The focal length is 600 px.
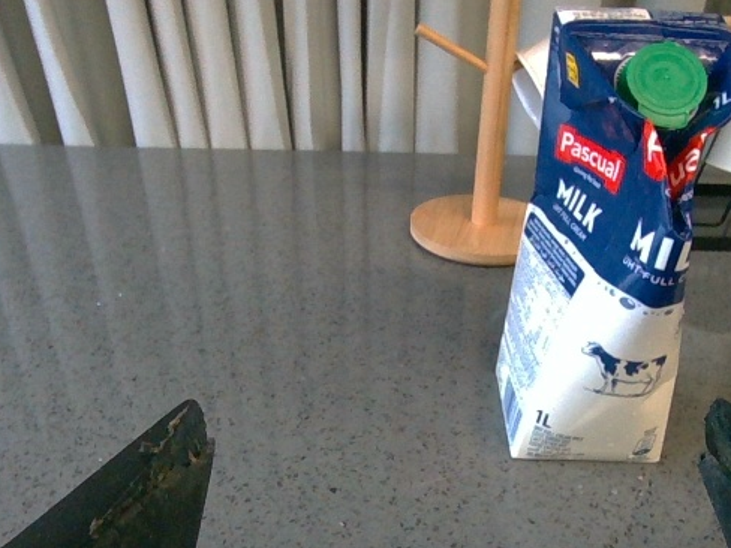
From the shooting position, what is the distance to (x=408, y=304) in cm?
42.4

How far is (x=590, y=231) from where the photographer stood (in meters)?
0.247

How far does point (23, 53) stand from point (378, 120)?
41.9 centimetres

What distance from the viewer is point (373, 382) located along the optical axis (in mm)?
348

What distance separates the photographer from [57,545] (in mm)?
68

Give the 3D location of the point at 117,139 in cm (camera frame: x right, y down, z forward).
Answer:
(-31.1, -16.8, 76.6)

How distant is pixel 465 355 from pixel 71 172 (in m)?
0.502

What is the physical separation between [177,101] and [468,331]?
493 mm

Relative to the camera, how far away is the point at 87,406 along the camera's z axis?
1.079 ft

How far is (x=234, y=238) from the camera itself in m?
0.517

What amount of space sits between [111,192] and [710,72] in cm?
55.0

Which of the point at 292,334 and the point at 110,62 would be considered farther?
the point at 110,62

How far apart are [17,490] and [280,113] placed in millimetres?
532

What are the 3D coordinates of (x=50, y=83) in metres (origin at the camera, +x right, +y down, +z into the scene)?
(-0.367, -0.222, 0.711)

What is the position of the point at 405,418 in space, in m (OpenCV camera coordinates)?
(0.022, 0.078, 0.322)

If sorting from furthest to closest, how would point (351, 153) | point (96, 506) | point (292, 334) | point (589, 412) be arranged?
point (351, 153), point (292, 334), point (589, 412), point (96, 506)

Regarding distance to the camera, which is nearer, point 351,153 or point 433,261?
point 433,261

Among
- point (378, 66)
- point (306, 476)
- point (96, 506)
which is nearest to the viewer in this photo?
point (96, 506)

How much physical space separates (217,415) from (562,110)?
9.07 inches

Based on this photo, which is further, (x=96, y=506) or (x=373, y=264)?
(x=373, y=264)

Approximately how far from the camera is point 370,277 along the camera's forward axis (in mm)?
460

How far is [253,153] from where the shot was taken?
72.7 centimetres

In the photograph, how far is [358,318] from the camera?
0.410 m
